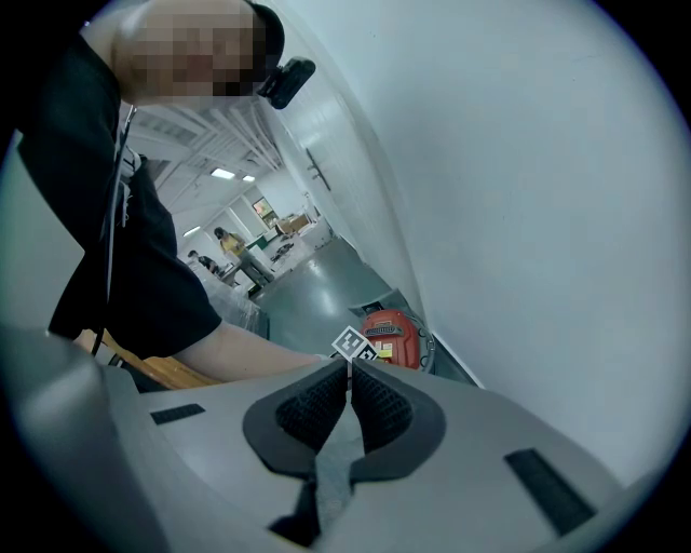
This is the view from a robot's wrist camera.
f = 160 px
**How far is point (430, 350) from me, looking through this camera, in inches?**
20.8 in.

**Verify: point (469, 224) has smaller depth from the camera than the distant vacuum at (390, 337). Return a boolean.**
True

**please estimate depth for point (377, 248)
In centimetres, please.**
105.2 cm.

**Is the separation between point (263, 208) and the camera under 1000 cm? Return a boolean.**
True

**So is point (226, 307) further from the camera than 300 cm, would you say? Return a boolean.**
False

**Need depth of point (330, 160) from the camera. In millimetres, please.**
743 mm.

